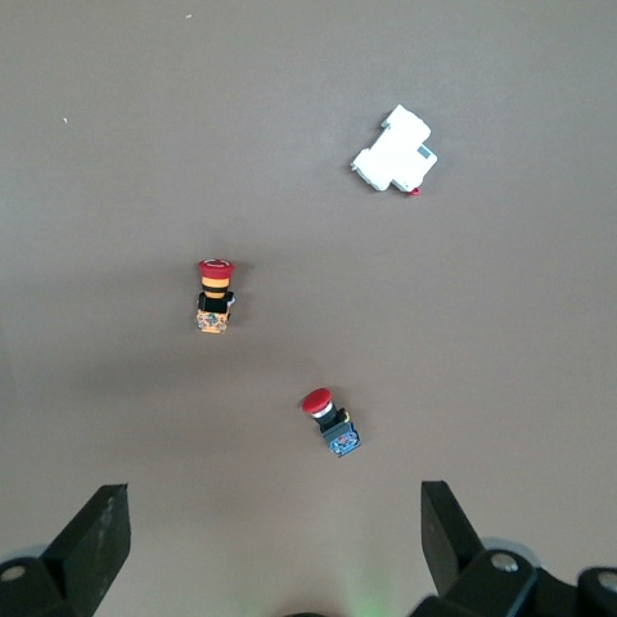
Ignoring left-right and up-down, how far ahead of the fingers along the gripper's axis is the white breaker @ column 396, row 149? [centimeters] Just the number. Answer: 36.2
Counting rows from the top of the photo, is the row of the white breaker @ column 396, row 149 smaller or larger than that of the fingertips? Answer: smaller
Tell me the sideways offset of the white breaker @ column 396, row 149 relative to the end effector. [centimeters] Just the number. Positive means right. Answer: 10.5
